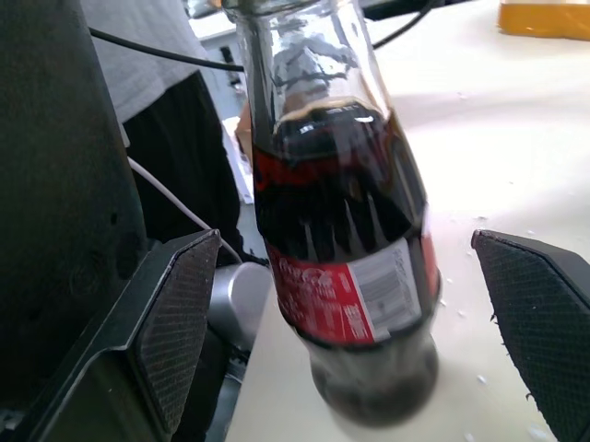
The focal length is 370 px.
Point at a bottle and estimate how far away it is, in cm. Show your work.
Pixel: (357, 234)
Opposite edges: (257, 219), (424, 192)
Size in pixels = sqrt((424 - 257)^2 + (219 - 192)^2) = 169 px
True size ≈ 4.8 cm
Depth = focal length * true size / size in pixels = 370 * 4.8 / 169 = 10.5 cm
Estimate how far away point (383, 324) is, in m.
0.109
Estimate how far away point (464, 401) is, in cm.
15.8
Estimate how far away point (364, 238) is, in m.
0.097
